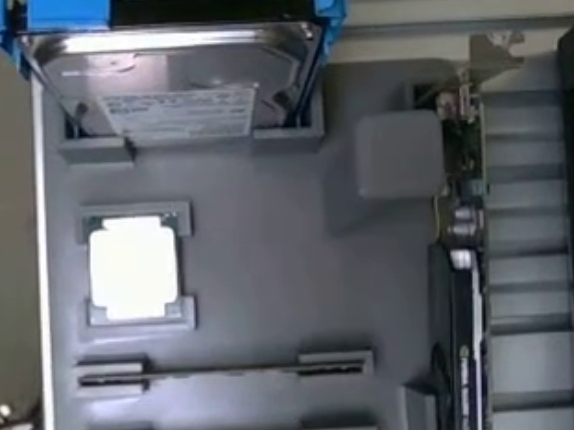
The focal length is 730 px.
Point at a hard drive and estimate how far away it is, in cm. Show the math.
Pixel: (152, 58)
Edge pixels: (12, 58), (328, 51)
Apparent size = sqrt((328 - 12)^2 + (58 - 51)^2) = 316 px
True size ≈ 10.9 cm
Distance = focal length * true size / apparent size = 730 * 10.9 / 316 = 25.2 cm
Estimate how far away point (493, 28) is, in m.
0.39
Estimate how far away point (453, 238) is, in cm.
30.9
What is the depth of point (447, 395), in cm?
31.1
